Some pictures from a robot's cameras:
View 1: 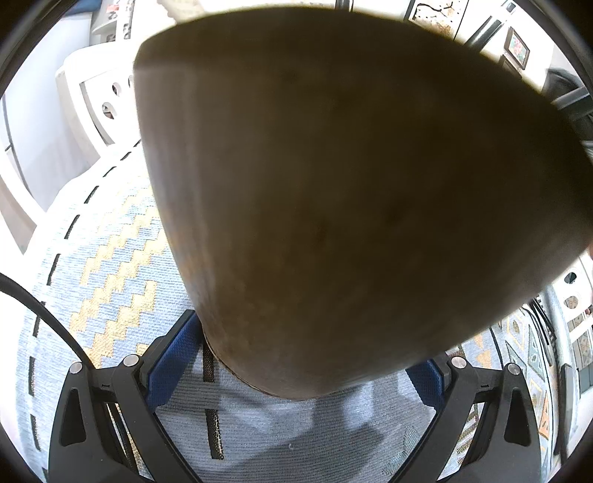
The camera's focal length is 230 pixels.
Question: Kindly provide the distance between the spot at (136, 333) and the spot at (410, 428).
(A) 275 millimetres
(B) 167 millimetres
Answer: (B)

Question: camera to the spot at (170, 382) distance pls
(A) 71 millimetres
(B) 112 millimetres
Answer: (A)

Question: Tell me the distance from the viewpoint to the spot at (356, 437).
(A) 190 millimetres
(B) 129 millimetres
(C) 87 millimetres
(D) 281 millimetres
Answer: (C)

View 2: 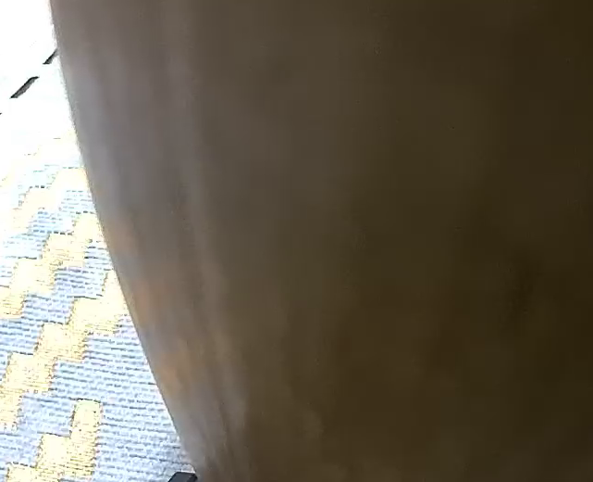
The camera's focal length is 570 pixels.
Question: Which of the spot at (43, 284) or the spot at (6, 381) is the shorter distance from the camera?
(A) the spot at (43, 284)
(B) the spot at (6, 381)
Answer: (B)

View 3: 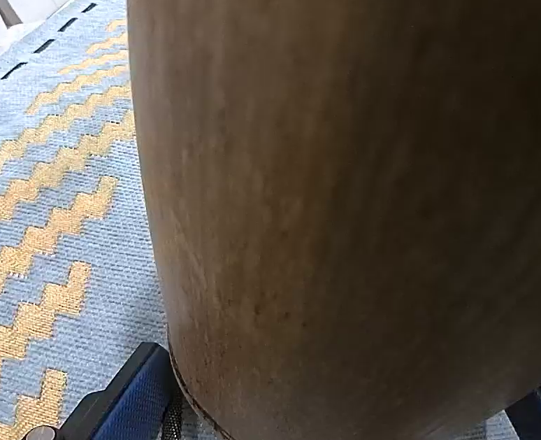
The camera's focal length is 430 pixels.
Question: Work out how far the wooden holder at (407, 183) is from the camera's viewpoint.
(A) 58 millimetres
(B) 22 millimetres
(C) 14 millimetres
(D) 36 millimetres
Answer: (D)

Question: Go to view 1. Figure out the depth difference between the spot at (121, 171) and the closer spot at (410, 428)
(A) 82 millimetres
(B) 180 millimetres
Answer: (A)

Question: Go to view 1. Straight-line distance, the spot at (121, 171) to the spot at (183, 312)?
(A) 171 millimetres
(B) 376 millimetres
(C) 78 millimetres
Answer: (A)

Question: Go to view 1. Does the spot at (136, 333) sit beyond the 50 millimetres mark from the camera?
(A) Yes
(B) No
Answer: (A)

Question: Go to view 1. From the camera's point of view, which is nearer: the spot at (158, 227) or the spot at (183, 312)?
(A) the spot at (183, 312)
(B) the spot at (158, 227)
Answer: (A)

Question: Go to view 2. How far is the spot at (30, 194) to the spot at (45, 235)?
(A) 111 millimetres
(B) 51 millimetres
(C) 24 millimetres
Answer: (C)

